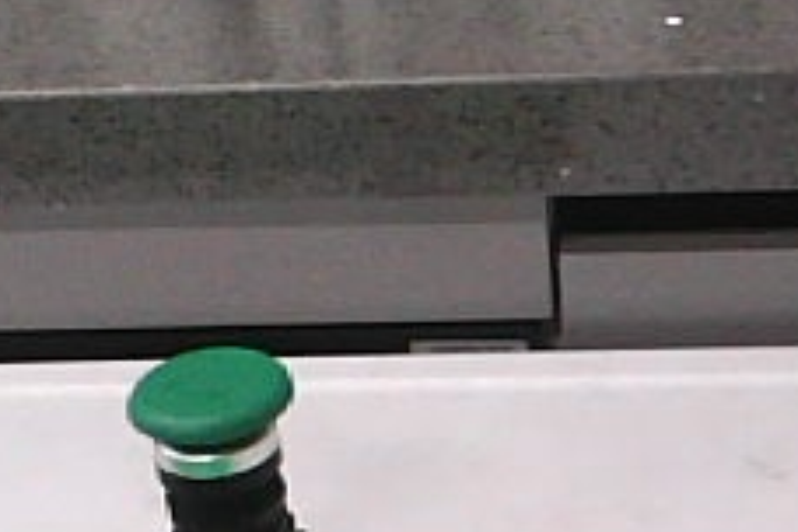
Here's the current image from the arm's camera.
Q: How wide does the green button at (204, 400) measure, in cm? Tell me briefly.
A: The real-world width of the green button at (204, 400) is close to 3.7cm.
